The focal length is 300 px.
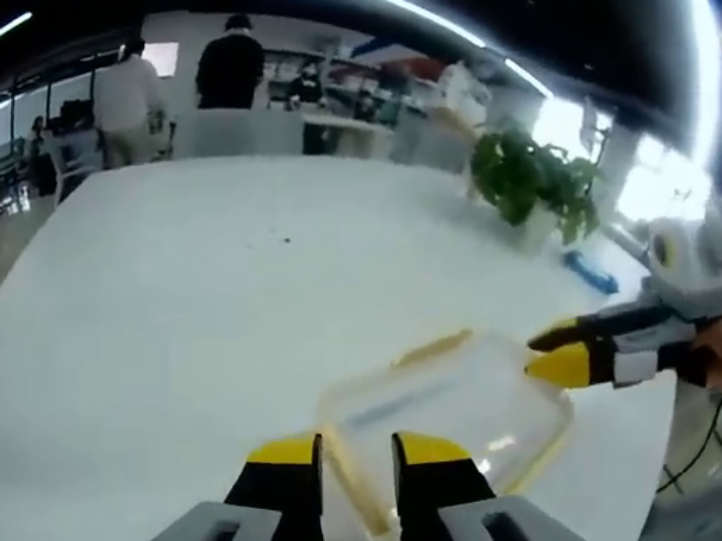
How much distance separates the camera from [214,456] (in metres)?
0.157

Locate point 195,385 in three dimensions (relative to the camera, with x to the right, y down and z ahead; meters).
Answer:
(-0.135, 0.091, 0.201)

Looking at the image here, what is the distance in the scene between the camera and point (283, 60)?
3.785 m

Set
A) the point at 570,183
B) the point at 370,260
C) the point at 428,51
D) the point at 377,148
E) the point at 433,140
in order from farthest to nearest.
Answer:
the point at 428,51, the point at 377,148, the point at 433,140, the point at 570,183, the point at 370,260

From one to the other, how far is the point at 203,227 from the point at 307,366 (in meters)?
0.305

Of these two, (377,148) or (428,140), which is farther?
(377,148)

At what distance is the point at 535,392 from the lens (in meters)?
0.264

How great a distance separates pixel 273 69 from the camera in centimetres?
378.2

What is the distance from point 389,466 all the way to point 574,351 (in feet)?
0.504

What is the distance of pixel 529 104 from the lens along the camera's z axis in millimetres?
4429

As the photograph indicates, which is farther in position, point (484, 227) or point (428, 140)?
point (428, 140)

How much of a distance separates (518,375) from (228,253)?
388mm

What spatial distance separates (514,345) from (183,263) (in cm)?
42.8

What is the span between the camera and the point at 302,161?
2.943 feet

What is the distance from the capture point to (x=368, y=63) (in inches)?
173.74

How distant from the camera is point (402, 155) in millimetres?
2081

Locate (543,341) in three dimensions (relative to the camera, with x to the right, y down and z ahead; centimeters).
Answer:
(15.0, 5.5, 20.4)

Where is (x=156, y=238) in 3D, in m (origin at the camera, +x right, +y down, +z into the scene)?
(-0.306, -0.054, 0.366)

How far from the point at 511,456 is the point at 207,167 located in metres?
0.888

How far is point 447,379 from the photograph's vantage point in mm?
263

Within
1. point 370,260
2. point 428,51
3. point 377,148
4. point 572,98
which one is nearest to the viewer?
point 370,260

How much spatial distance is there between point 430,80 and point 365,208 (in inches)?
223.44

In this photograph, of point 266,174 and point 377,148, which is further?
point 377,148
